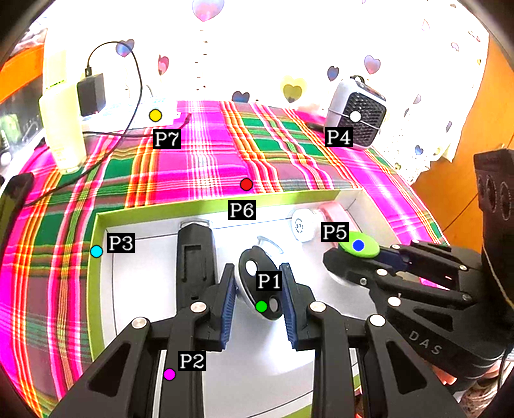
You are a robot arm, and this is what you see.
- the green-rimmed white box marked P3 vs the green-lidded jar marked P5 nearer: green-rimmed white box
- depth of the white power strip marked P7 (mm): 233
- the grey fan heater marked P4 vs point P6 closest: point P6
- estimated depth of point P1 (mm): 107
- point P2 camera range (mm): 42
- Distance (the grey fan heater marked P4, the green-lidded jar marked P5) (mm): 275
